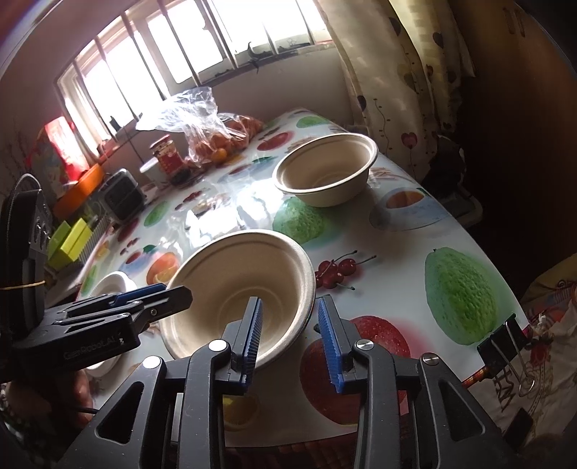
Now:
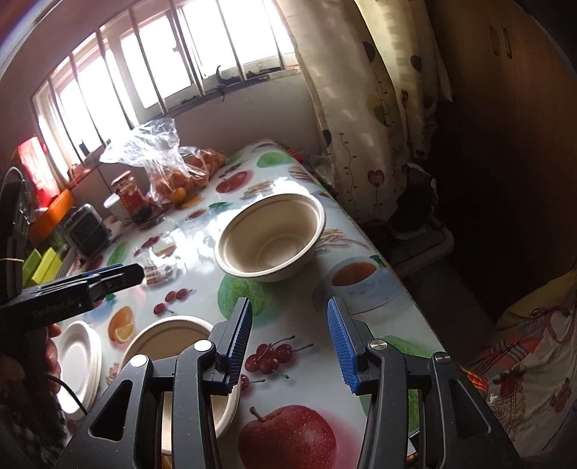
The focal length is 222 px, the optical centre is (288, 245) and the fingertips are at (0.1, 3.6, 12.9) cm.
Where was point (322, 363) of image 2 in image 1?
[388, 272]
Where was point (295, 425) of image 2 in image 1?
[366, 338]
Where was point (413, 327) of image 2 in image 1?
[464, 243]
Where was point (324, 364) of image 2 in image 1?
[390, 273]
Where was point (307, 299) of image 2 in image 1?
[364, 220]
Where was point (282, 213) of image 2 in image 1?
[333, 154]
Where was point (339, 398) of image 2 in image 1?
[410, 305]
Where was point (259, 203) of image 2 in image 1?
[311, 144]
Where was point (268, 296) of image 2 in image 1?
[325, 221]
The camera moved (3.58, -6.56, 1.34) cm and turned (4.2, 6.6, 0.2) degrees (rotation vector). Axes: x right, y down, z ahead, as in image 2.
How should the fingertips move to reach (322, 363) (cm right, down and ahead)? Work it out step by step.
In image 1: (388, 272)
Lens distortion: too large to triangulate
Estimated depth ≈ 17.2 cm
Right of the camera ≈ 3.0 cm
Down from the camera ≈ 10.3 cm
Offset = (right, down, depth) - fingertips = (3.0, 10.3, 17.2) - (0.1, 3.6, 12.9) = (2.9, 6.7, 4.3) cm
Is that point where the fingertips would close? no
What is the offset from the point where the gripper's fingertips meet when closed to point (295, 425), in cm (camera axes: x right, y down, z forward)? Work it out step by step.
In image 1: (366, 338)
Lens distortion: too large to triangulate
Estimated depth ≈ 13.8 cm
Right of the camera ≈ 0.6 cm
Down from the camera ≈ 14.8 cm
Offset = (right, down, depth) - fingertips = (0.6, 14.8, 13.8) - (0.1, 3.6, 12.9) = (0.5, 11.2, 0.9) cm
Is that point where the fingertips would close? no
